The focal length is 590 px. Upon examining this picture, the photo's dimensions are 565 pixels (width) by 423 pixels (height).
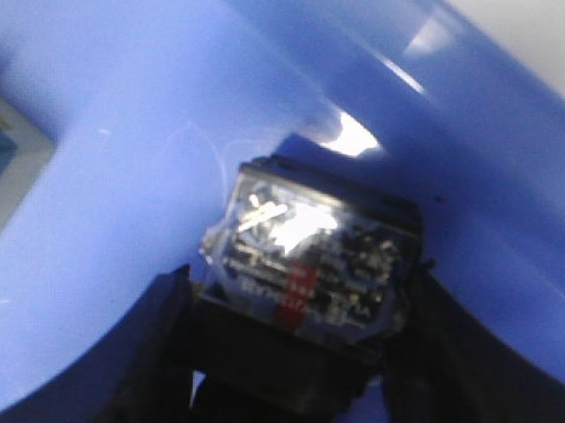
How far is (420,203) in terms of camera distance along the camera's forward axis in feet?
0.405

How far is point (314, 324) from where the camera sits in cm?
10.5

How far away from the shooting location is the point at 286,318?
0.349ft

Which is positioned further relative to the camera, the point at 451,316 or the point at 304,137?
the point at 304,137

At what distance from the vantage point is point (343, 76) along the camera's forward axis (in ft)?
0.356

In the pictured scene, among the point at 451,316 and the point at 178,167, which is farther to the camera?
the point at 178,167

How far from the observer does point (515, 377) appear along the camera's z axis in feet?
0.263

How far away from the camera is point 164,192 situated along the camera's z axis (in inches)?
5.30

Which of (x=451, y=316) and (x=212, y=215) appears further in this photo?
(x=212, y=215)

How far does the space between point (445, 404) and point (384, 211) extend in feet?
0.108

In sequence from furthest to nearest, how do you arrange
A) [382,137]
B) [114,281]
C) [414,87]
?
[114,281]
[382,137]
[414,87]

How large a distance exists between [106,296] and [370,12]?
9.0 cm

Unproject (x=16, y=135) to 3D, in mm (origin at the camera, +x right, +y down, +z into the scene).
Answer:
(-57, -16, 128)

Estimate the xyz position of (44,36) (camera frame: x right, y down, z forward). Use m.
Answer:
(-0.054, -0.039, 0.133)

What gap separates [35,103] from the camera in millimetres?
137

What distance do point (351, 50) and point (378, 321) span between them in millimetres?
47

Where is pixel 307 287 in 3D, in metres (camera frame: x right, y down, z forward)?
(0.004, 0.013, 0.105)

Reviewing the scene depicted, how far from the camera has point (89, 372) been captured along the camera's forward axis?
8.4cm

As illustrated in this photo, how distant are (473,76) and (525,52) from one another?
34 mm

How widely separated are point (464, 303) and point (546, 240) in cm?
2.7

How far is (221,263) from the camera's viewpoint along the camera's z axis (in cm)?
10.8

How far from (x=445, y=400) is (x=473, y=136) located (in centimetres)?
4.0

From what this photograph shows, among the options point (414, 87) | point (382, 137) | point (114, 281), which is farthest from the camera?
point (114, 281)
